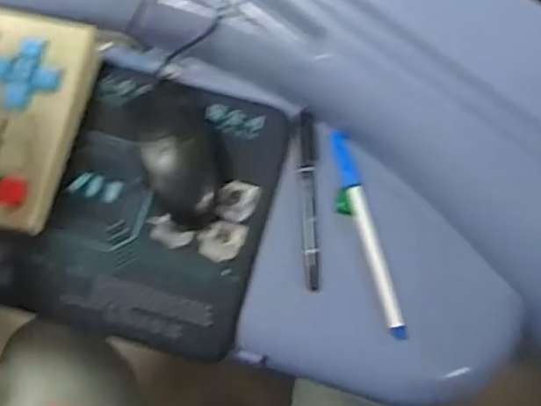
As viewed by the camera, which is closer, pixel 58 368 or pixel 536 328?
pixel 536 328

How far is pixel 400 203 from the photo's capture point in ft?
1.58

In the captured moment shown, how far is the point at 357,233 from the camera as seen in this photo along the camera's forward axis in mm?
467

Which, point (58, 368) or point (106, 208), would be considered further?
point (58, 368)

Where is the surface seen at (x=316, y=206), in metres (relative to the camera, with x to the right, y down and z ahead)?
(0.034, 0.002, 0.472)

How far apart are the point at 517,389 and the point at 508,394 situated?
0.02m

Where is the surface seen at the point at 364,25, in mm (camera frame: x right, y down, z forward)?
(66, -125, 447)

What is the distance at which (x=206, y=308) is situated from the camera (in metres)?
0.45

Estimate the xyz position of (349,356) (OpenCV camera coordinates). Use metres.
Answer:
(0.056, 0.109, 0.450)

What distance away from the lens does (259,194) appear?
0.47 meters

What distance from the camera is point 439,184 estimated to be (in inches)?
18.31

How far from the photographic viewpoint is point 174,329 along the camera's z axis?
44.7cm

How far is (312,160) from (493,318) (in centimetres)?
17.8

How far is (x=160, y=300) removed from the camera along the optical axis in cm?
44.7

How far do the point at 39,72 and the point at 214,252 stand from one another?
186 mm

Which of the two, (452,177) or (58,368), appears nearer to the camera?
(452,177)

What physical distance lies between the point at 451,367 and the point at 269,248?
167 millimetres

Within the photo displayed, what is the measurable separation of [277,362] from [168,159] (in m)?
0.17

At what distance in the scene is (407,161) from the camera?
0.47m

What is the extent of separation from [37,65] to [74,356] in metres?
0.31

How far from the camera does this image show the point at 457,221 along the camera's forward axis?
46.8cm
